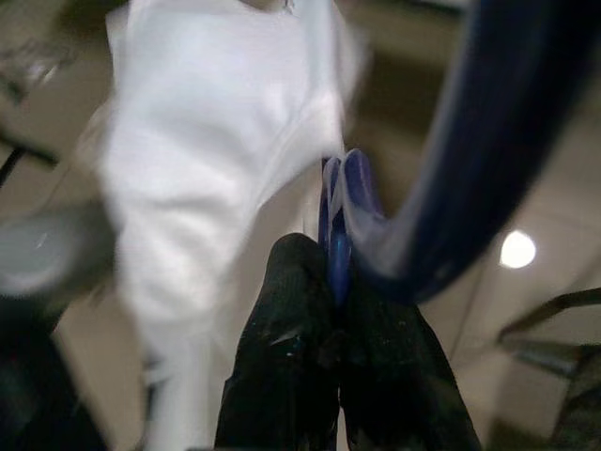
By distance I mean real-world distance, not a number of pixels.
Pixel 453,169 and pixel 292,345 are 1.7 inches apart.
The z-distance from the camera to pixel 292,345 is 2.3 inches.
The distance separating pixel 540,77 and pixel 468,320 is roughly 36.4 inches.
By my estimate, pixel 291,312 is 2.5 inches from the camera.
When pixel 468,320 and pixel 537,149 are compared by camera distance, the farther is pixel 468,320.
